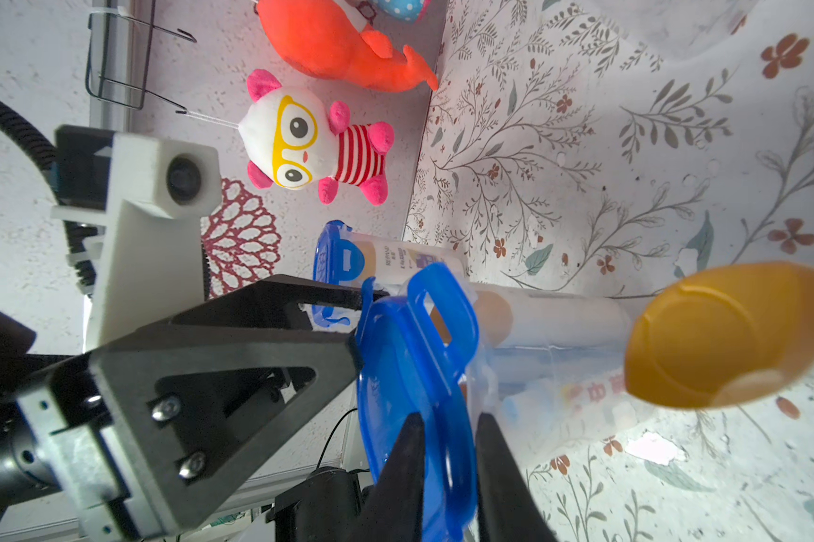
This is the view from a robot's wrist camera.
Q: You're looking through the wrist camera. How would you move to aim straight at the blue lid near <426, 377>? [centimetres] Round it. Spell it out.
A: Left: one centimetre and up: one centimetre.
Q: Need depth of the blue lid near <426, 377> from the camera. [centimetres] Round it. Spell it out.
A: Ten centimetres.
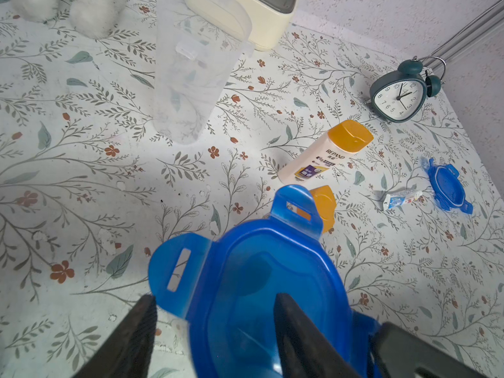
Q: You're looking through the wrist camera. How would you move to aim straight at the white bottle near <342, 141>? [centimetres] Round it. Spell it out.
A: Right: thirteen centimetres and up: three centimetres.
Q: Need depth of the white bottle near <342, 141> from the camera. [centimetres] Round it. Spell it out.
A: Twenty-two centimetres.
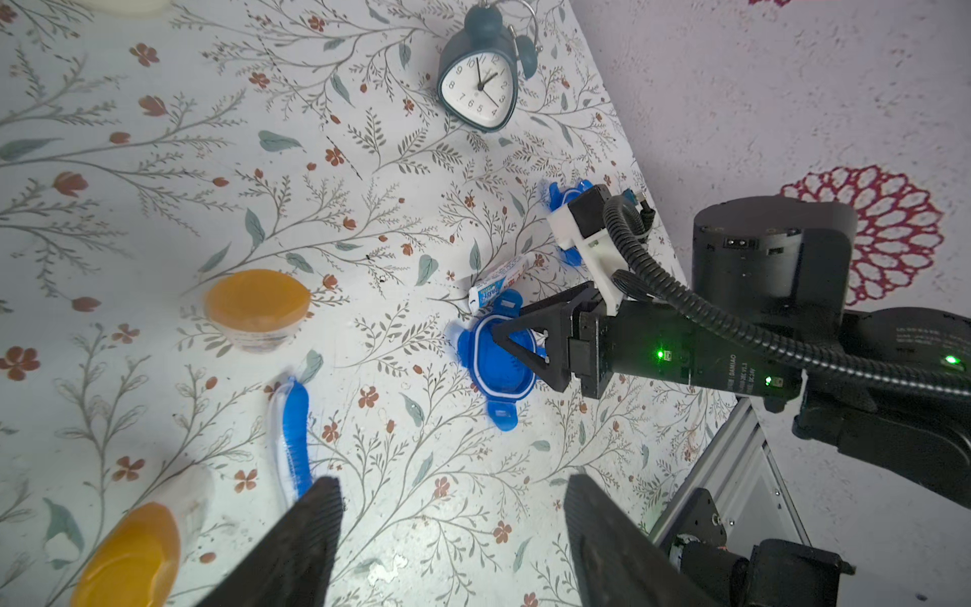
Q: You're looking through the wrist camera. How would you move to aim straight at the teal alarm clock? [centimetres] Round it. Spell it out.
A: Right: two centimetres and up: fourteen centimetres.
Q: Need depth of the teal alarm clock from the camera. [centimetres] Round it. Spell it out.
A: Thirty-two centimetres.
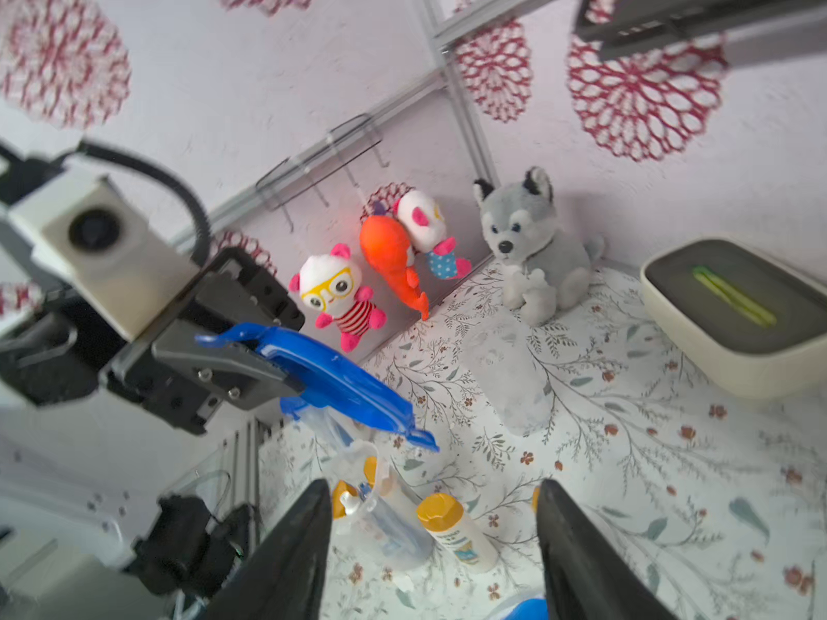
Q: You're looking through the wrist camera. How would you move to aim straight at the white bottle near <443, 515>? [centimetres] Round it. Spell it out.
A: Right: one centimetre and down: twenty-one centimetres.
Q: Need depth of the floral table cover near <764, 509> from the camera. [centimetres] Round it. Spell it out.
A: Thirty-one centimetres.
